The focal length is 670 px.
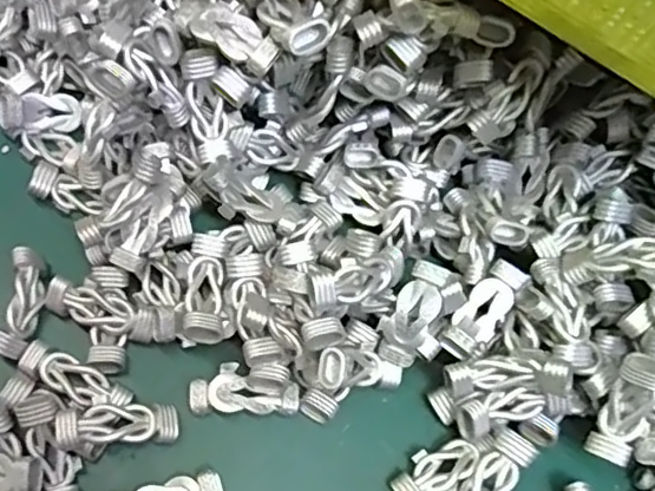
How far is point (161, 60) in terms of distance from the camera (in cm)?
25.9

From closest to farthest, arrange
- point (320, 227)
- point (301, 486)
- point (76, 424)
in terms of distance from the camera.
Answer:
point (76, 424) → point (301, 486) → point (320, 227)

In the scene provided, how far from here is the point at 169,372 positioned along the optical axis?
0.267m

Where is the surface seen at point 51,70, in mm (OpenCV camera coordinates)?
(-123, -78, 293)

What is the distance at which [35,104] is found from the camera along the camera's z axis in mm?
284

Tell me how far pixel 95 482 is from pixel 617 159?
255mm

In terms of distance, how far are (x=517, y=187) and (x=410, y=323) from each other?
0.284 ft

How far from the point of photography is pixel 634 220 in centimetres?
28.9

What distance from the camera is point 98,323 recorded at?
0.846 ft

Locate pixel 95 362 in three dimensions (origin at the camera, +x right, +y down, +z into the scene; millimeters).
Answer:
(-92, 46, 250)

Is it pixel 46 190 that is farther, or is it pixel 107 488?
pixel 46 190

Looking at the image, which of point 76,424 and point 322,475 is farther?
point 322,475

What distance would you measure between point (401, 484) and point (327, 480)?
2.9 centimetres

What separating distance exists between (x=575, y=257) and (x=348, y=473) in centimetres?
12.4

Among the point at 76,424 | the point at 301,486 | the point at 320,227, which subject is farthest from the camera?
the point at 320,227

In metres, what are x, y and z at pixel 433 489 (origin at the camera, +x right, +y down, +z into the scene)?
(0.041, 0.094, 0.256)

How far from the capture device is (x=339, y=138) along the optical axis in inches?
11.39

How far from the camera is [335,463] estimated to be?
263mm

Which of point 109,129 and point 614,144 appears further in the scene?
point 614,144

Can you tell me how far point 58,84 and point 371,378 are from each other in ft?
0.618

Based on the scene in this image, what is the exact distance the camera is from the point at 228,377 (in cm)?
25.9

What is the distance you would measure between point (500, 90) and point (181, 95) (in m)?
0.125

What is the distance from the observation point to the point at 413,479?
0.258 meters
